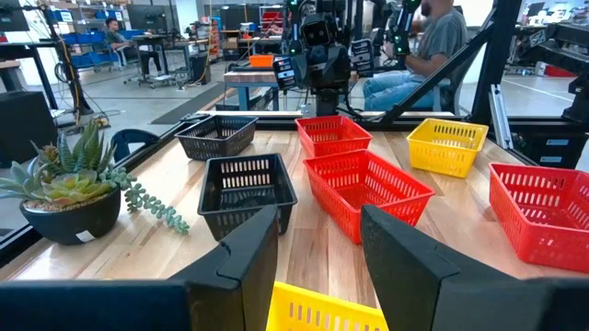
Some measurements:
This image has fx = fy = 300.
Does the small potted green plant at (68, 187) lie closer than 200 mm to the tips of the claw?
Answer: No.
Tell me the along-axis distance from the gripper's tips to the yellow basket at (451, 153). Tell me briefly.
Answer: The yellow basket at (451, 153) is 367 mm ahead.
